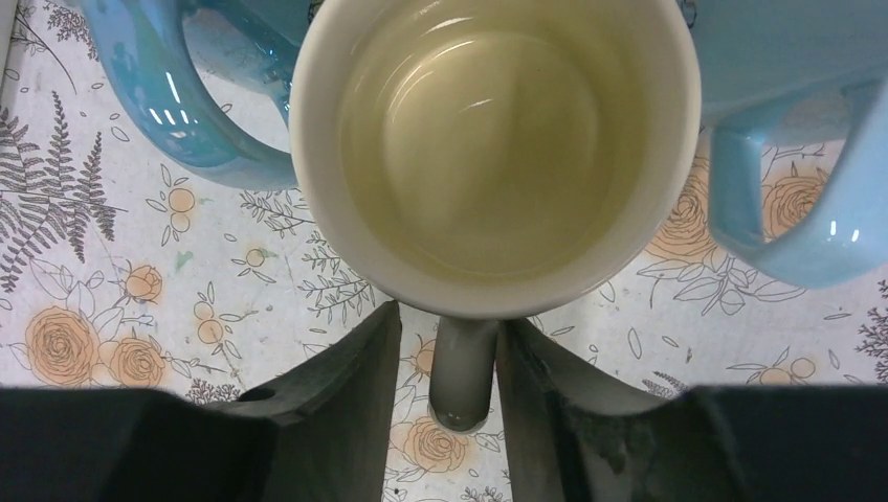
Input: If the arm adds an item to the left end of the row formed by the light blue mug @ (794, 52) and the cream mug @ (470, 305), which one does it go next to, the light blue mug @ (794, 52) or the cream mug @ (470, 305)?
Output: the cream mug
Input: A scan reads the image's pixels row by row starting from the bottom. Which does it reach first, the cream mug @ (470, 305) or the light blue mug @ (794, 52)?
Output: the cream mug
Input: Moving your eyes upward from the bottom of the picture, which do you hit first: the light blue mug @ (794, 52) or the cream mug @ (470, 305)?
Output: the cream mug
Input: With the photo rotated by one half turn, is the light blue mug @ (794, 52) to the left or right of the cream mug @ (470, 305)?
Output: left
